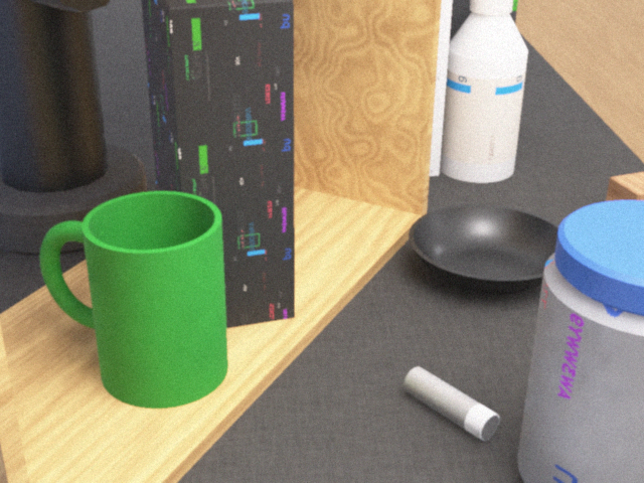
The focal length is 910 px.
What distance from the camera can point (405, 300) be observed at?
54.6cm

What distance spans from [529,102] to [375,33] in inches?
12.58

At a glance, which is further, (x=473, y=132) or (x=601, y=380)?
(x=473, y=132)

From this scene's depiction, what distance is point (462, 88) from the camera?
67.2cm

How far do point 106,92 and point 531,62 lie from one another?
1.462ft

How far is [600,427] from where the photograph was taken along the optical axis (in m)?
0.35

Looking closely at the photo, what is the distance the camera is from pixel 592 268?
336 mm

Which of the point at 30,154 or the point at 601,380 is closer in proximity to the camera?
the point at 601,380

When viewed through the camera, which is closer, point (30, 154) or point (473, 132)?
point (30, 154)

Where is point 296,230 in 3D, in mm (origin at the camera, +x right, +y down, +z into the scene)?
(-17, -7, 606)

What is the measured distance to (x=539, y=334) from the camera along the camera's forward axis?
1.225ft

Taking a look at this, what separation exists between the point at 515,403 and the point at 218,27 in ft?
0.77

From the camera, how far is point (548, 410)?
14.64 inches

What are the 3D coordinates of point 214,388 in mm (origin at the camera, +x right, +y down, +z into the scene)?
(-53, 73, 451)

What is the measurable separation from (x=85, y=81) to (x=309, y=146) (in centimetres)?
16.3

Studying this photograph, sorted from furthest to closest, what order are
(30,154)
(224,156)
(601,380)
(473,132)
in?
(473,132) → (30,154) → (224,156) → (601,380)

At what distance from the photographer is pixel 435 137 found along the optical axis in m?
0.69

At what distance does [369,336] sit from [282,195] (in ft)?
0.32

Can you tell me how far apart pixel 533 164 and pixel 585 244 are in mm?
393

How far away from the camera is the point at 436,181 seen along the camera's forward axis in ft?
2.30

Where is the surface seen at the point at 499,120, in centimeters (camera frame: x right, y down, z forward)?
(13.1, -9.0, 67.7)

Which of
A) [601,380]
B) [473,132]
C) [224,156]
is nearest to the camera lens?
[601,380]

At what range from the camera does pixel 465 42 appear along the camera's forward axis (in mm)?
663
